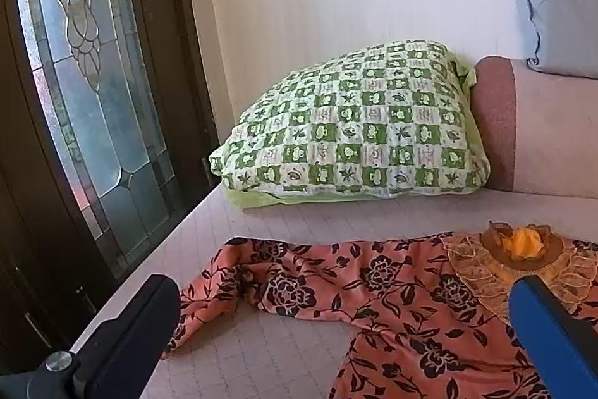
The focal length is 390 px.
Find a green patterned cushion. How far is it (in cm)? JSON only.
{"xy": [377, 121], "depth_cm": 71.3}
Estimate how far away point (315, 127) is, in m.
0.72
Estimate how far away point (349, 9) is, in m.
1.05
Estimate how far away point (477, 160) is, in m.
0.72
